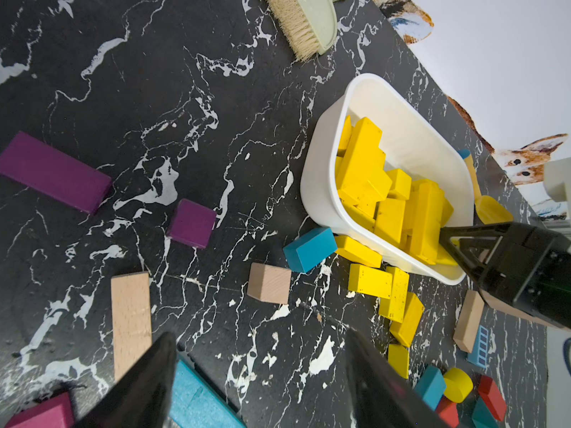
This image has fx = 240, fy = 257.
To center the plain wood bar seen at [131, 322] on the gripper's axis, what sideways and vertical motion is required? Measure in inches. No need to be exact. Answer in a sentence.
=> It's 4 in left and 2 in down.
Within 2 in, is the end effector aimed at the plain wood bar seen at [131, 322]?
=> Nope.
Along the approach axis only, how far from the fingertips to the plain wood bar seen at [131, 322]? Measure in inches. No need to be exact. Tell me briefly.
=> Roughly 2 in.
